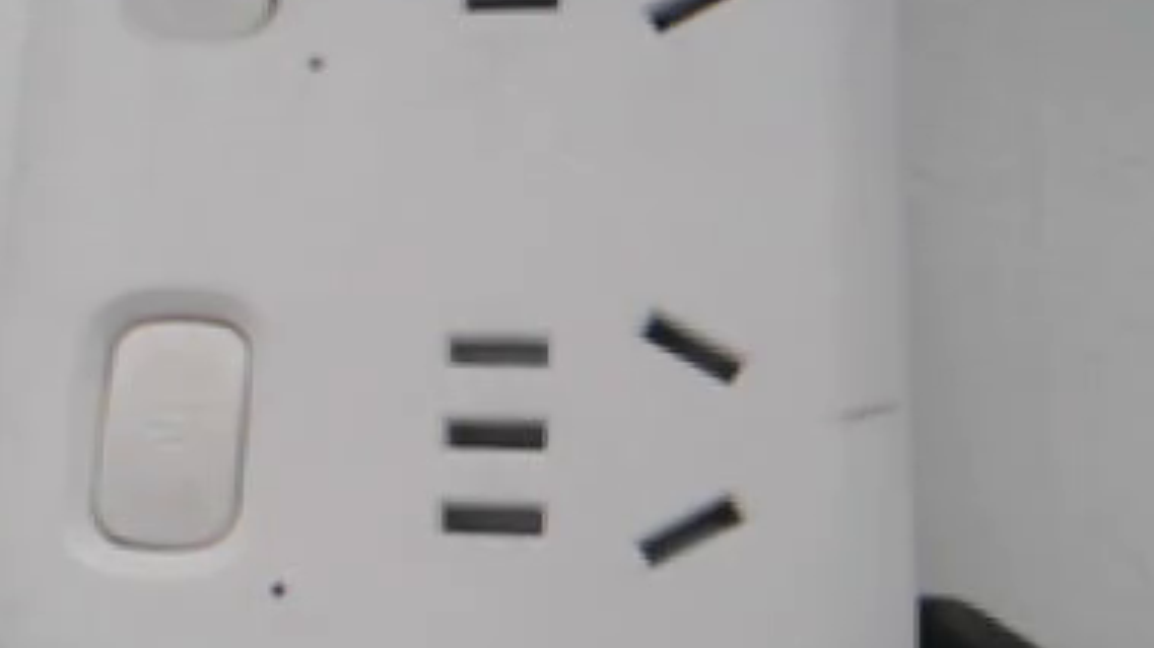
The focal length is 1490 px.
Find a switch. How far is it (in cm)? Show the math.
Position in the image: (178, 378)
Opposite edges: (161, 549), (183, 322)
Span in pixels = sqrt((183 - 161)^2 + (549 - 322)^2) = 228 px
Physical span ≈ 1.7 cm
Distance from the camera = focal length * physical span / span in pixels = 1490 * 1.7 / 228 = 11.1 cm
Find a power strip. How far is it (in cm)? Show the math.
Position in the image: (443, 540)
Opposite edges: (4, 307), (899, 307)
Span in pixels = 899 - 4 = 895 px
Physical span ≈ 6.9 cm
Distance from the camera = focal length * physical span / span in pixels = 1490 * 6.9 / 895 = 11.5 cm
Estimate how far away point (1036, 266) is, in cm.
14.2
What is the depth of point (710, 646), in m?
0.102
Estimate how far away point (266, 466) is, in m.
0.109
